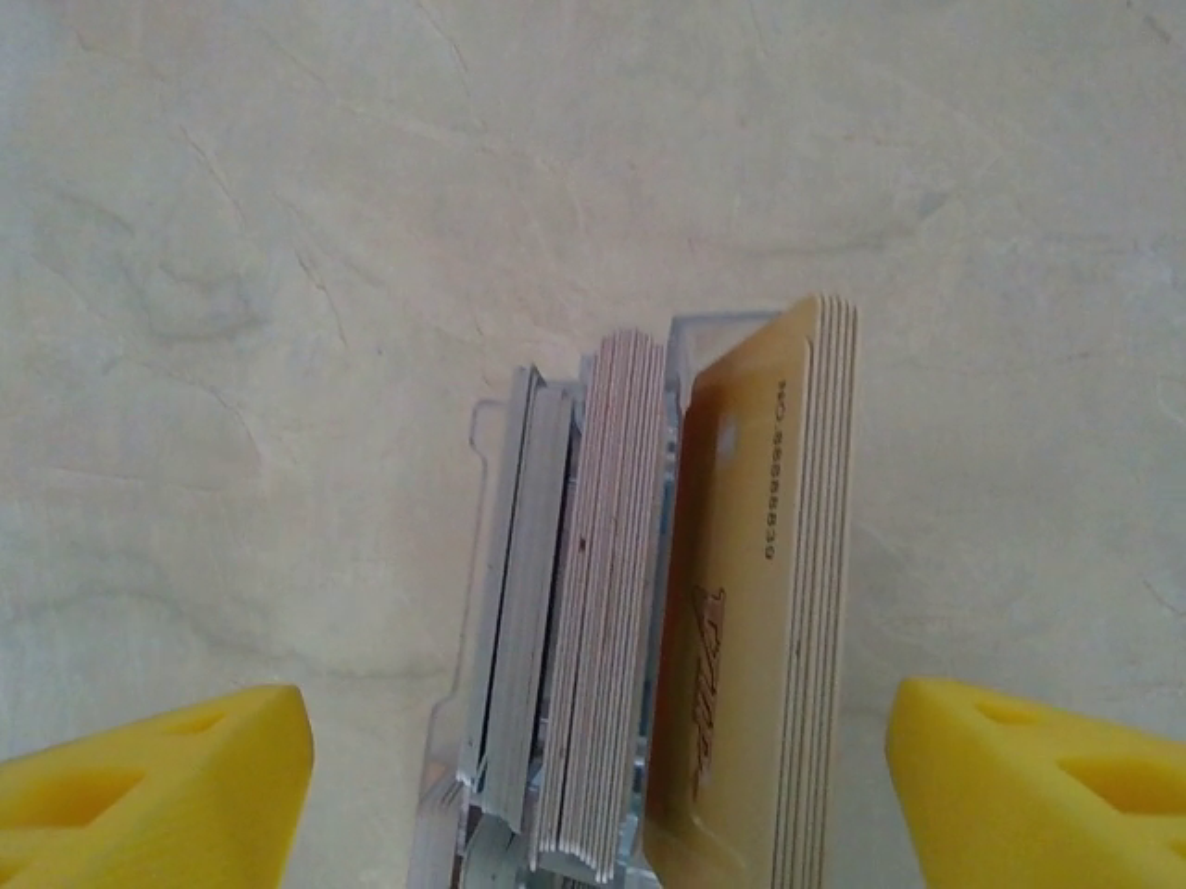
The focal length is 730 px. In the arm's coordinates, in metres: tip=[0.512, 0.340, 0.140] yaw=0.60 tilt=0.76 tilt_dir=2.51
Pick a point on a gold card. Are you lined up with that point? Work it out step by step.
Gold card: at (742, 613)
Going straight down, the gripper lands at: (639, 705)
Error right in the image ≈ 0.018 m
Error up in the image ≈ 0.013 m
Image right, in the arm's axes = (cos(yaw), sin(yaw)) = (cos(0.60), sin(0.60)) = (0.825, 0.565)
Image up, in the arm's axes = (-sin(yaw), cos(yaw)) = (-0.565, 0.825)
Move = error right · image right + error up · image up = 0.018 · (0.825, 0.565) + 0.013 · (-0.565, 0.825) = (0.008, 0.021) m
Goal = tip + move = (0.512, 0.340) + (0.008, 0.021) = (0.520, 0.361) m
Length of the move = √(0.008² + 0.021²) = 0.022 m
Lined up (within 0.02 m)? 0.022 ≥ 0.02, so no
